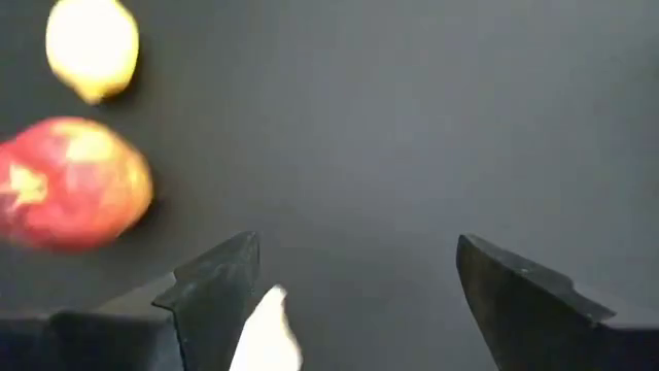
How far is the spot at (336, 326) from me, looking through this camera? 230 millimeters.
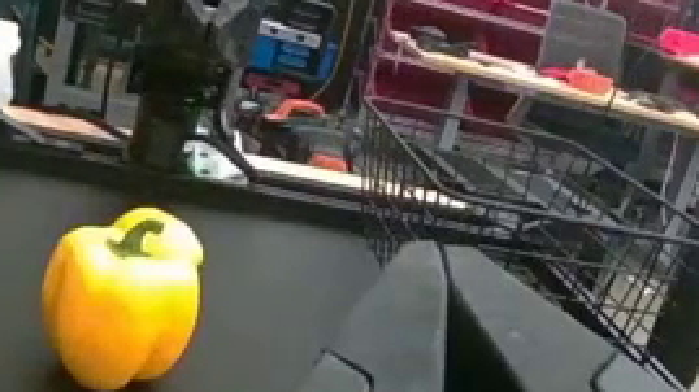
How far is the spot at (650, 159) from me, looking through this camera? 4042 millimeters.
